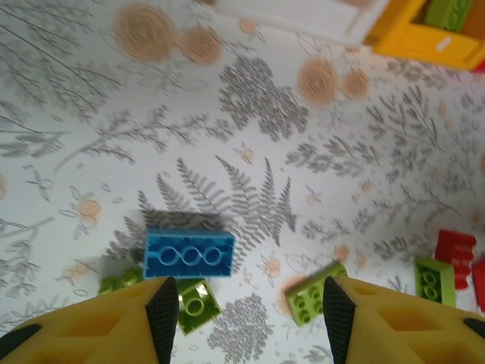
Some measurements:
Is the red brick located at [455, 248] positioned less than 14 centimeters from the arm's fingertips? Answer yes or no.
Answer:
No.
left or right for the long lime brick located at [314, 292]
Answer:
right
what's the forward distance to the blue brick located at [189, 254] from the fingertips along the gripper's axis
Use centimetres.
Answer:
10.0
Horizontal and vertical move so the jaws point at the white bin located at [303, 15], in centimetres? Positive means right and up.
Answer:
(4.0, 8.8)
so is the blue brick located at [189, 254] left of the tool tip or what
Answer yes or no.
Answer:
Yes.
how far till the fingertips are even with the long lime brick located at [314, 292]
Use centimetres.
Answer:
12.5
